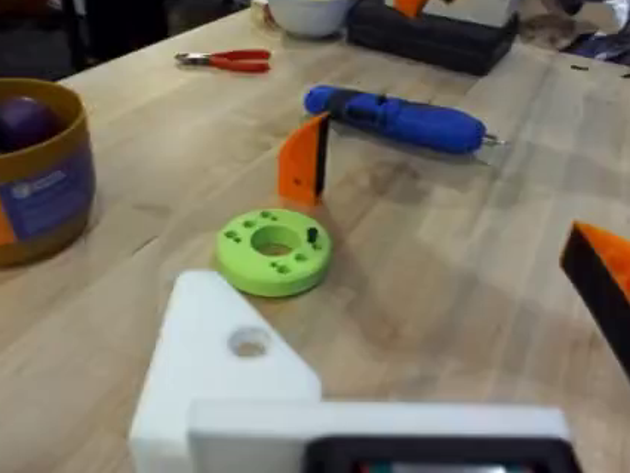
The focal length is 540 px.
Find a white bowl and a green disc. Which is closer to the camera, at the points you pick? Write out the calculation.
White bowl: pixel (310, 6), depth ≈ 81.6 cm
Green disc: pixel (274, 252), depth ≈ 43.3 cm
Comparison: 43.3 < 81.6
Answer: green disc
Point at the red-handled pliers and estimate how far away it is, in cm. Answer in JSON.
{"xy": [226, 58], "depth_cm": 76.9}
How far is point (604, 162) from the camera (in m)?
0.597
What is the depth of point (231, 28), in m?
0.895
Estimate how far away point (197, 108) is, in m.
0.649
